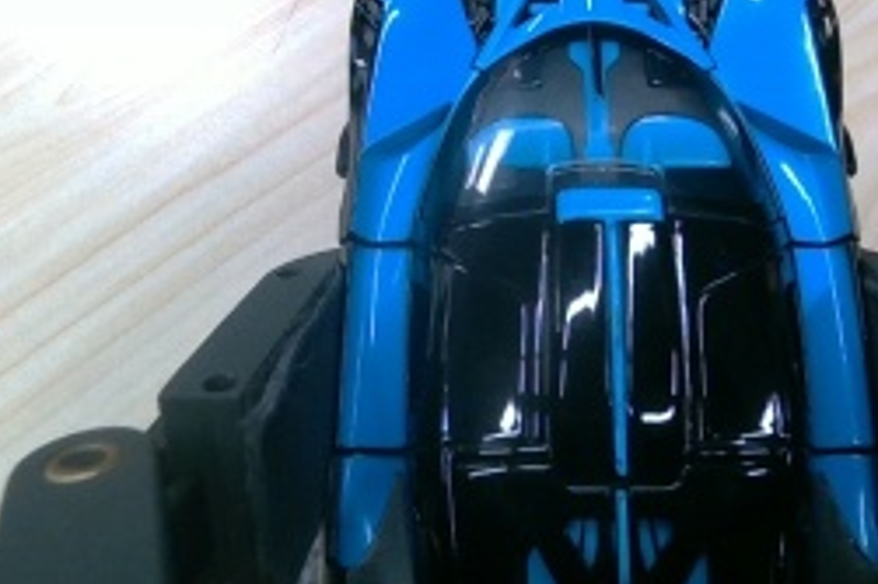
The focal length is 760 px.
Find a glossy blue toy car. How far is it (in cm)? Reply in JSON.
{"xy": [606, 442], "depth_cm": 7.4}
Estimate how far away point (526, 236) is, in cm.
8.2
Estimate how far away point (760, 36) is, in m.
0.092
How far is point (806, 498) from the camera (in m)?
0.074
